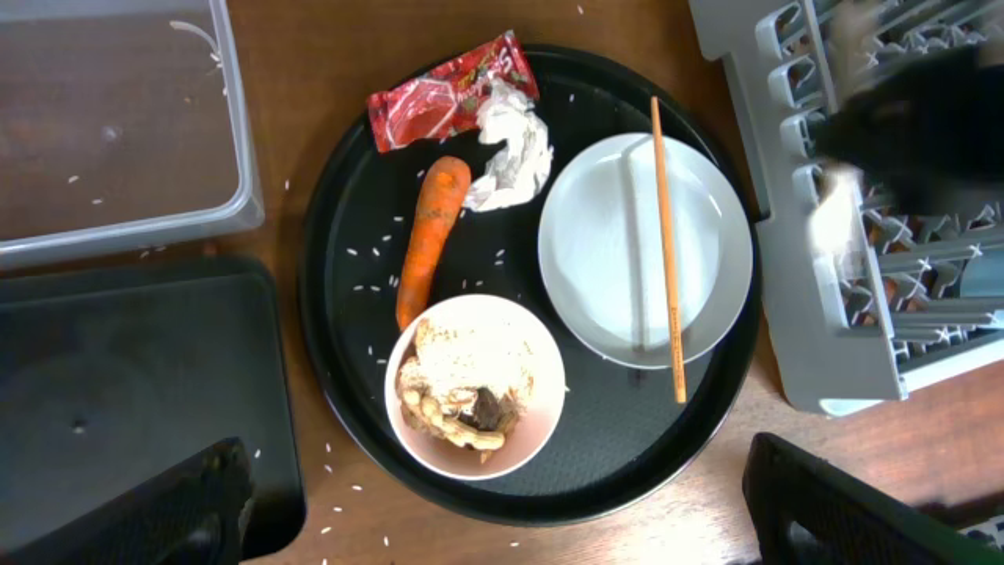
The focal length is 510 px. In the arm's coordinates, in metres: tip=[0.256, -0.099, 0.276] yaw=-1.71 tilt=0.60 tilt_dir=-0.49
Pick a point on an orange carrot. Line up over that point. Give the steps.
Orange carrot: pixel (447, 178)
Where the gripper would land: (414, 372)
Error right in the picture ≈ 0.020 m
Error up in the picture ≈ 0.136 m
Picture right, in the arm's axes = (cos(yaw), sin(yaw)) = (cos(-1.71), sin(-1.71)) = (-0.139, -0.990)
Picture up, in the arm's axes = (-sin(yaw), cos(yaw)) = (0.990, -0.139)
Move = error right × picture right + error up × picture up = 0.020 × (-0.139, -0.990) + 0.136 × (0.990, -0.139) = (0.132, -0.039) m
Target = tip + move = (0.256, -0.099) + (0.132, -0.039) = (0.388, -0.138) m
Distance to move = √(0.132² + (-0.039)²) = 0.138 m
Lined up already (within 0.02 m)? 0.138 ≥ 0.02, so no
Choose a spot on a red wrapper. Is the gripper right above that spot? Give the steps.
Red wrapper: pixel (427, 110)
Where the gripper would land: (414, 372)
Error right in the picture ≈ 0.006 m
Error up in the picture ≈ 0.191 m
Picture right, in the arm's axes = (cos(yaw), sin(yaw)) = (cos(-1.71), sin(-1.71)) = (-0.139, -0.990)
Picture up, in the arm's axes = (-sin(yaw), cos(yaw)) = (0.990, -0.139)
Move = error right × picture right + error up × picture up = 0.006 × (-0.139, -0.990) + 0.191 × (0.990, -0.139) = (0.188, -0.032) m
Target = tip + move = (0.256, -0.099) + (0.188, -0.032) = (0.444, -0.131) m
Distance to move = √(0.188² + (-0.032)²) = 0.191 m
Lined up (within 0.02 m)? 0.191 ≥ 0.02, so no
